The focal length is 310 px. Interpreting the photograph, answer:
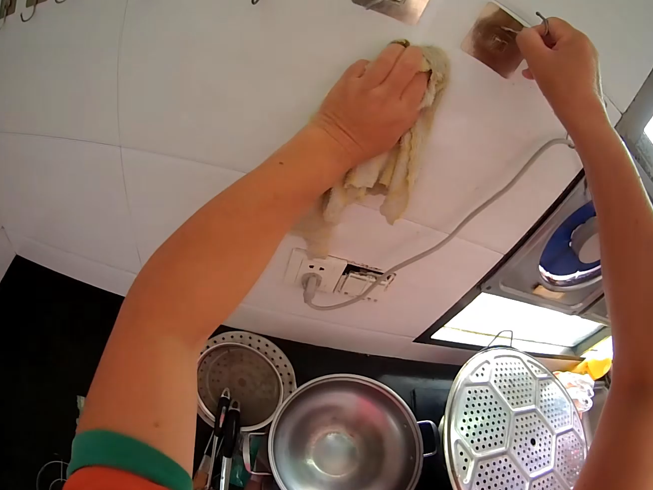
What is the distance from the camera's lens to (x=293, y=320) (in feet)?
2.114

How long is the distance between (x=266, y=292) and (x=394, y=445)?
0.417 metres

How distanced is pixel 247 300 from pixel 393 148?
461mm

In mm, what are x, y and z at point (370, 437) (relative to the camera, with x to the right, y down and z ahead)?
(83, 397, 542)

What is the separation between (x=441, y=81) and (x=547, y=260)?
43.2cm

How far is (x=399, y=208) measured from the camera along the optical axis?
0.338 meters

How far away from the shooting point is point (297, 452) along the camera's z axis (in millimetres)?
492

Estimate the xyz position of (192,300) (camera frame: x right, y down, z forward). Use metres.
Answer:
(-0.086, 0.034, 0.180)

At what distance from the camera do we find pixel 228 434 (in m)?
0.470

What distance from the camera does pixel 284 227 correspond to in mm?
246

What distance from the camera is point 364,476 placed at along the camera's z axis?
48.1cm

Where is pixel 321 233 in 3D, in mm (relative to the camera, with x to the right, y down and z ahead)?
(-7, -15, 395)

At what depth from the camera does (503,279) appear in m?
0.471

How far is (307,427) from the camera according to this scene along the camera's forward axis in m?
0.533

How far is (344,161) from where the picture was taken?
0.867ft
